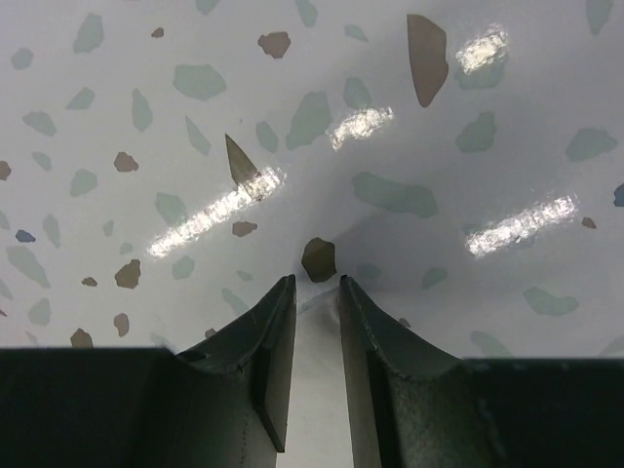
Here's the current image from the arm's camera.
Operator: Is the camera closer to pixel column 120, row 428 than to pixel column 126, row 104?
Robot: yes
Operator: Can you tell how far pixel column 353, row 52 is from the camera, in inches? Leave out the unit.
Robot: 4.9
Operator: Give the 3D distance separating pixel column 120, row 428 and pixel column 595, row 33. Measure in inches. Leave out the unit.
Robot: 5.7
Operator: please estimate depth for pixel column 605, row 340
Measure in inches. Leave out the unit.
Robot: 5.5
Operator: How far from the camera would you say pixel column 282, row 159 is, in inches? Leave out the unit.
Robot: 5.6
